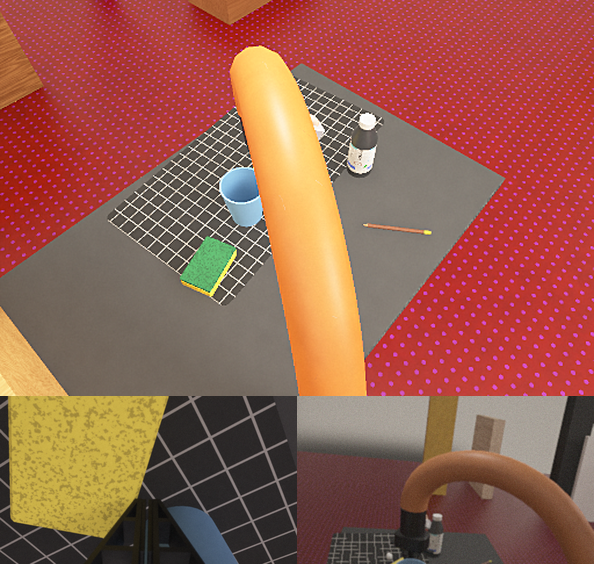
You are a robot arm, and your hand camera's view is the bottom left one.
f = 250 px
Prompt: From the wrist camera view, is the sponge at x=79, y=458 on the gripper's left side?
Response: Yes.

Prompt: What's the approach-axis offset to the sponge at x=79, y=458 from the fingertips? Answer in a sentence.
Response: Along where the gripper points, the separation between its tips and the sponge at x=79, y=458 is 0.006 metres.

